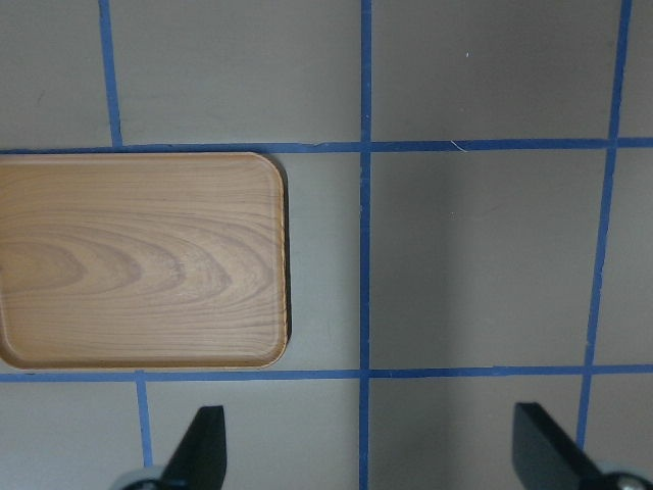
I'd like the distance from the camera to the surface at (317, 95). In mm, please. Reply in plain English. Answer: In this image, the depth of the surface at (317, 95) is roughly 457 mm.
Need depth of the surface at (535, 85) from the camera. In mm, please. Reply in plain English. Answer: Relative to the camera, the surface at (535, 85) sits at a depth of 455 mm.
how far is the surface at (317, 95) from the surface at (574, 84) in real life
In mm, please. Reply in plain English. Answer: The straight-line distance between the surface at (574, 84) and the surface at (317, 95) is 248 mm.
Please determine whether the surface at (372, 17) is closer to the camera than the surface at (353, 360). Answer yes or no. Answer: yes
Camera distance of the surface at (263, 82)? In mm, please. Reply in plain English. Answer: The depth of the surface at (263, 82) is 455 mm.
How far is the surface at (353, 360) from the surface at (263, 82)? In mm, please. Reply in plain English. Answer: The segment joining the surface at (353, 360) and the surface at (263, 82) has a length of 301 mm.
Depth of the surface at (574, 84) from the viewer? In mm, please. Reply in plain English. Answer: The z-distance from the camera to the surface at (574, 84) is 455 mm.
please estimate depth for the surface at (630, 266)
In mm, please. Reply in plain English. Answer: The depth of the surface at (630, 266) is 492 mm.
